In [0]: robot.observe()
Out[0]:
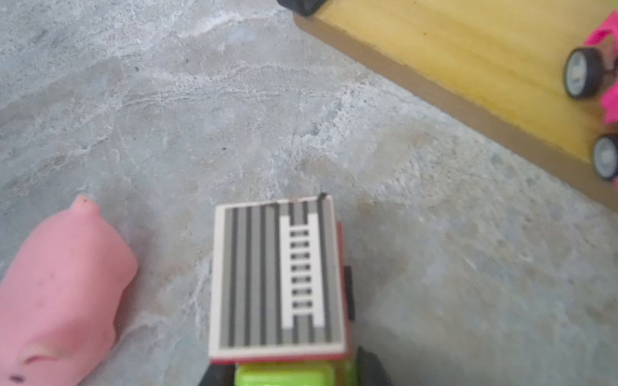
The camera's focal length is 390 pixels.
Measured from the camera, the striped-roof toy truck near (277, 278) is 8 cm away.
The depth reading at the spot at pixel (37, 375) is 10 cm.
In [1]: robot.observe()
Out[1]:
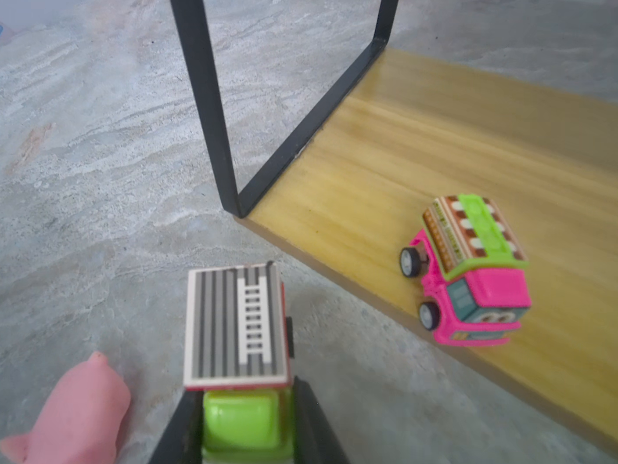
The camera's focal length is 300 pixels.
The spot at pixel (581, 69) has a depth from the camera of 27 cm.
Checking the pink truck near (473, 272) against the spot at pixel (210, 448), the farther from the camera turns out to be the pink truck near (473, 272).
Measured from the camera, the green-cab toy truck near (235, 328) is 7 cm away.
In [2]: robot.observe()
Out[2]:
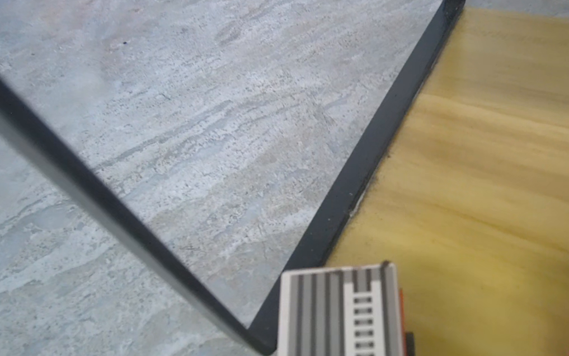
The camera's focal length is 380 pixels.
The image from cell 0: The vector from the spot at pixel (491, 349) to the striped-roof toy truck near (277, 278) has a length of 6 cm.
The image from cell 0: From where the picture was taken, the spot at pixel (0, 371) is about 9 cm away.
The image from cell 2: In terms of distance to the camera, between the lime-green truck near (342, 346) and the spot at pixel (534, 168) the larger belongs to the spot at pixel (534, 168).
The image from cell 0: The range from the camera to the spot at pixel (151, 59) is 15 cm.
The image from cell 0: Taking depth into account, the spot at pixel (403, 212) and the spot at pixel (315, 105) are 5 cm apart.
